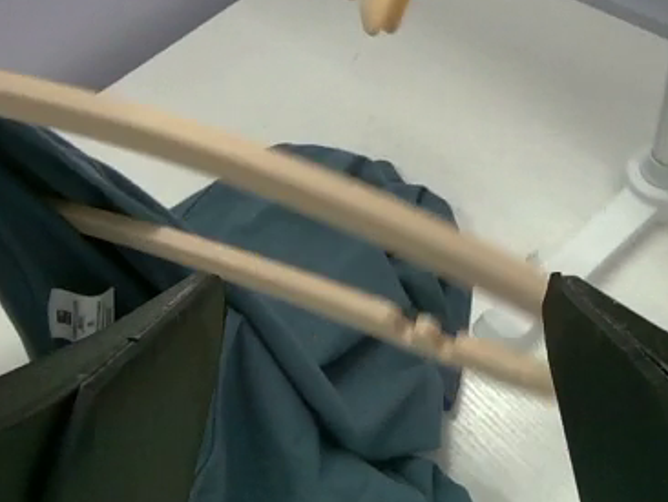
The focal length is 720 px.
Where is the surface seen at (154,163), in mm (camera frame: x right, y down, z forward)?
(-168, -83, 682)

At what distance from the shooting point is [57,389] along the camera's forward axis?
0.294 feet

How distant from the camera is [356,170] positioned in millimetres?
559

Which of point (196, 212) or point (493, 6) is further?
point (493, 6)

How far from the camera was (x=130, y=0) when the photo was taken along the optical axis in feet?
2.529

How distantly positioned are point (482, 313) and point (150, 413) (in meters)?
0.418

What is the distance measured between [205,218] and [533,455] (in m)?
0.304

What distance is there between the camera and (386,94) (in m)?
0.664

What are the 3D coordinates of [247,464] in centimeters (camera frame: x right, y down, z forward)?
(-4.3, 10.7, 37.8)

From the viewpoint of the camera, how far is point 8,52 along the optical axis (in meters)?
0.723

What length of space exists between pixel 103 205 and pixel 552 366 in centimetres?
18.2

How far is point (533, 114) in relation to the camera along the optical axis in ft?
1.985

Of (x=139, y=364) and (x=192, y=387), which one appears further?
(x=192, y=387)

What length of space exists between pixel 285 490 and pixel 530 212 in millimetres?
287

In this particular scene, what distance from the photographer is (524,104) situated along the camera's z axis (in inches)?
24.20

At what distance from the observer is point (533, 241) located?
53.3 cm

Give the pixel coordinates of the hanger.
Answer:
(170, 130)

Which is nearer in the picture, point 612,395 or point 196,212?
point 612,395
